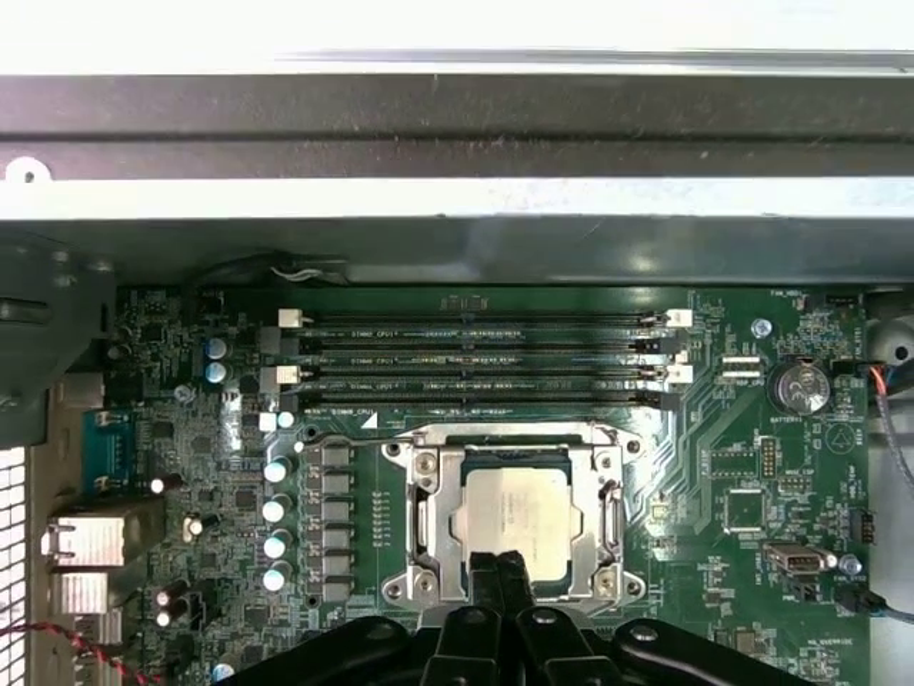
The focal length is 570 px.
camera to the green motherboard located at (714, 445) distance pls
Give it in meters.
It's 0.223 m away.

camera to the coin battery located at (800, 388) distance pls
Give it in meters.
It's 0.218 m away.

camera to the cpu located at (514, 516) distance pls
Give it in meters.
It's 0.213 m away.

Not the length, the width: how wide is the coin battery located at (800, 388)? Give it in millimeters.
I'd put it at 24 mm.

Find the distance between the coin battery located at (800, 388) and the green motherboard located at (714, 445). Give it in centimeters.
Approximately 3.9 cm.

